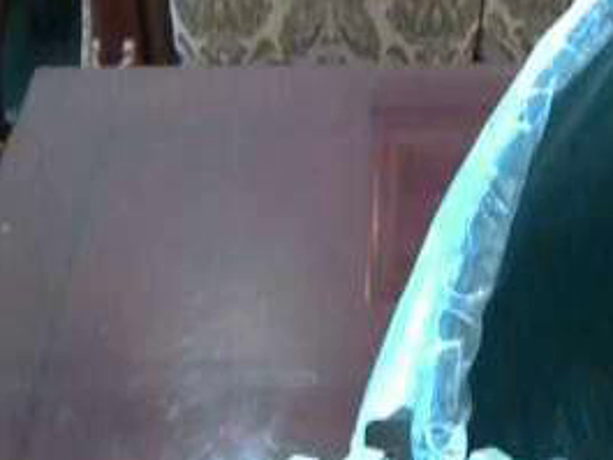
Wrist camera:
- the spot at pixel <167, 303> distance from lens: 65.3 cm
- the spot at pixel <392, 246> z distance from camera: 69.0 cm
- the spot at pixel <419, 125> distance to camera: 81.3 cm
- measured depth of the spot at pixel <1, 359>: 62.0 cm
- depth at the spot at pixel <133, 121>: 82.3 cm
